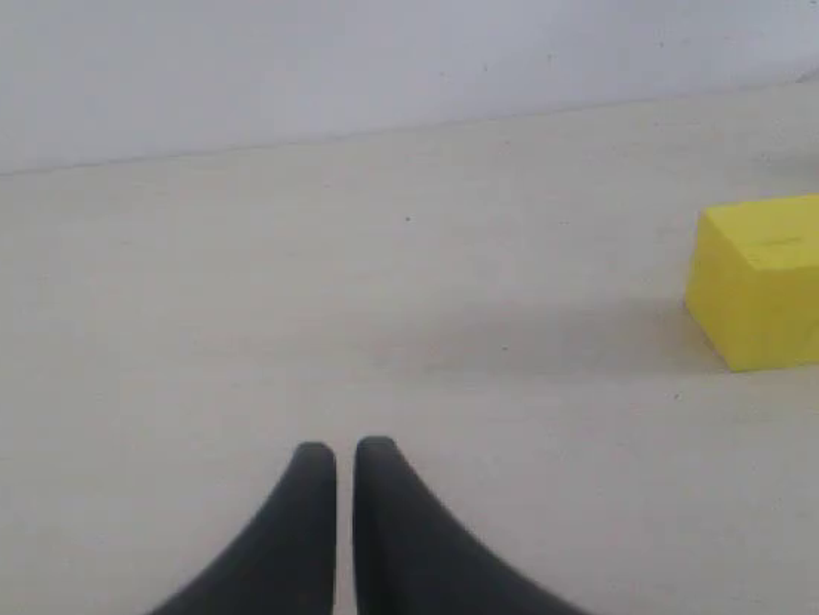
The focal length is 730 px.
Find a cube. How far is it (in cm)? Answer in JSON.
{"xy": [754, 267], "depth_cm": 32.9}
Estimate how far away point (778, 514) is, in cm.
29.0
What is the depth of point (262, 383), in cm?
38.7
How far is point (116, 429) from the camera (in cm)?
37.1
